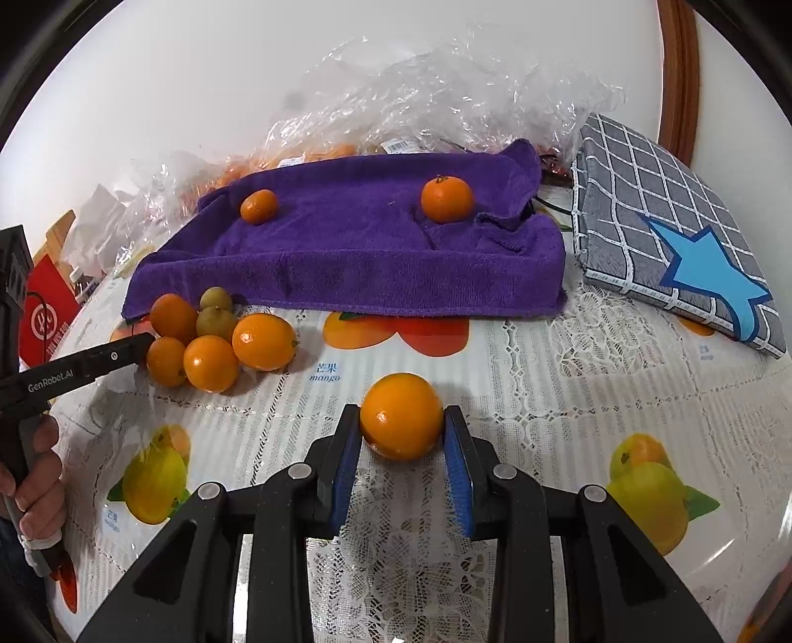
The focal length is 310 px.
Query: I need the width of the orange oval fruit at x=400, y=409.
[A] 3.0 centimetres
[B] 1.4 centimetres
Result: A
Query: Guess how far the orange oval fruit at x=400, y=409 is from the lens.
[A] 17.8 centimetres
[B] 10.4 centimetres
[C] 52.7 centimetres
[D] 30.6 centimetres
Result: B
Query: How much distance separates the camera from the purple towel?
[A] 23.4 centimetres
[B] 49.3 centimetres
Result: A
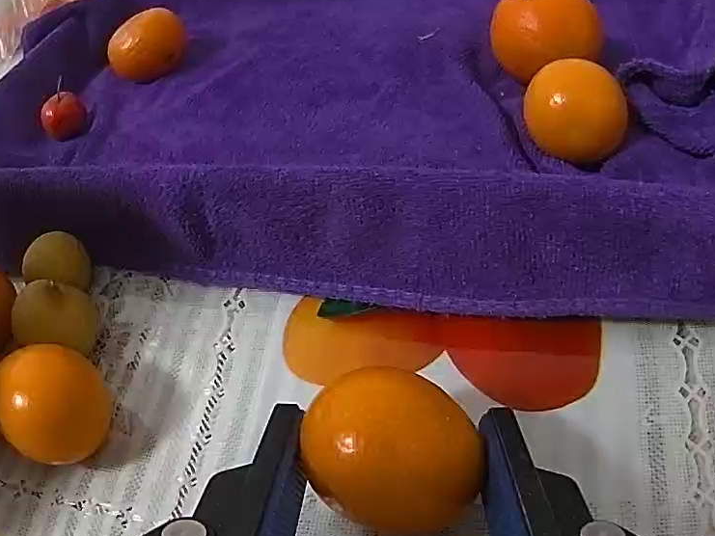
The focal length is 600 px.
Query: Guess how far the orange oval fruit at x=389, y=449 is from the lens.
[A] 20.0 centimetres
[B] 9.9 centimetres
[C] 4.9 centimetres
[D] 2.4 centimetres
Result: B
Query: How much distance separates the camera from the purple towel?
[A] 93.3 centimetres
[B] 21.2 centimetres
[C] 44.5 centimetres
[D] 195.6 centimetres
Result: B
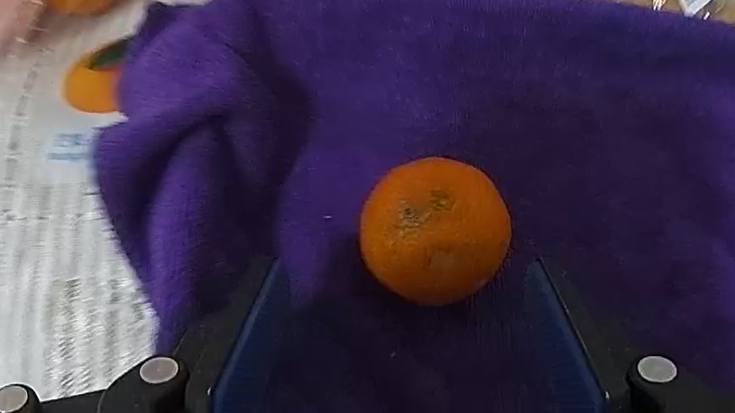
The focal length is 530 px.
Query: Guess how far the smooth orange at x=432, y=224 is from the lens.
[A] 13.6 centimetres
[B] 5.8 centimetres
[C] 3.8 centimetres
[D] 8.9 centimetres
Result: A
